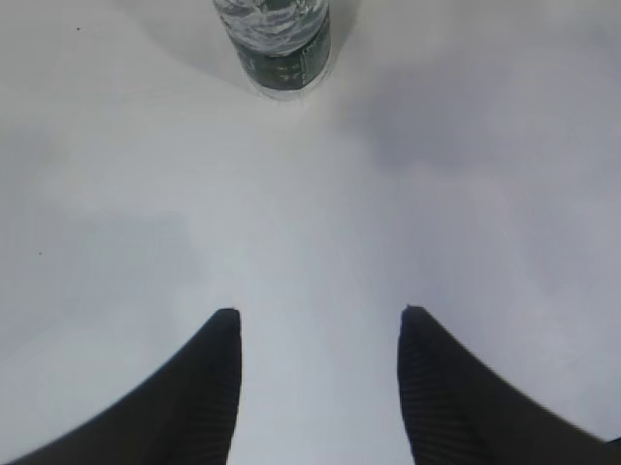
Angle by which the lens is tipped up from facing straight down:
5 degrees
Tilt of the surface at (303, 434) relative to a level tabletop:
0 degrees
